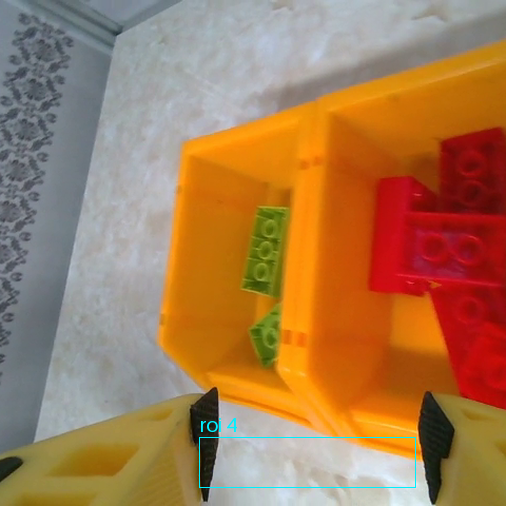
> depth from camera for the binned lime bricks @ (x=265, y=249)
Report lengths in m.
Around 0.306 m.
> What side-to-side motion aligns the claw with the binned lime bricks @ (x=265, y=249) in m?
0.037 m left.
